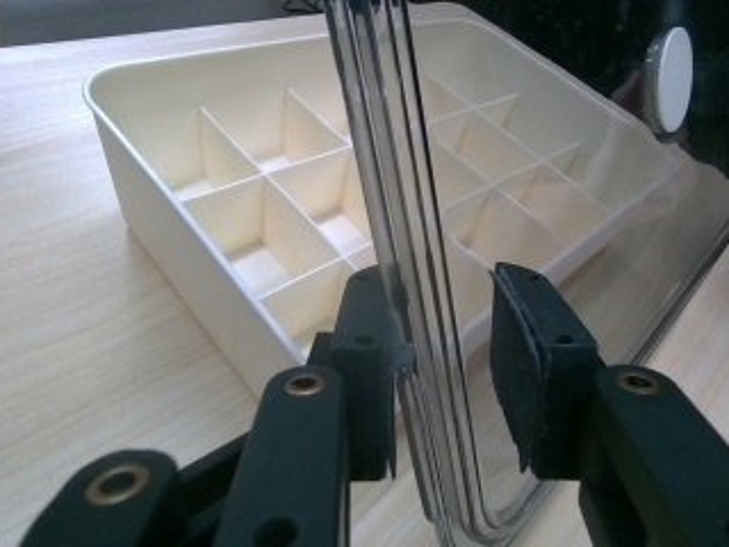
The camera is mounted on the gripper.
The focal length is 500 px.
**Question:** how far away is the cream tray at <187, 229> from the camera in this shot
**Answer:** It's roughly 0.192m from the lens.

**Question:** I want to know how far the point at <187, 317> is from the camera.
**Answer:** Its depth is about 0.246m.

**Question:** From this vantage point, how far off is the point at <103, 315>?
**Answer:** Around 0.238m.

